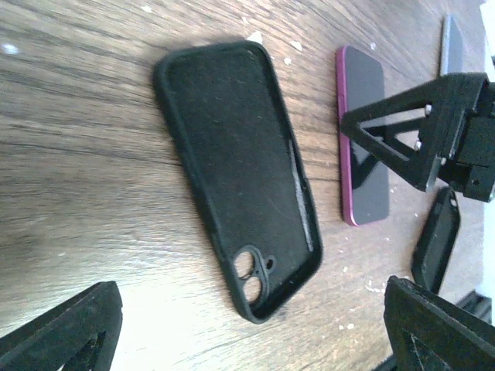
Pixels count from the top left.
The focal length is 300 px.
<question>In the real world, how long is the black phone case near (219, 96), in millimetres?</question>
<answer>155 millimetres end to end.</answer>
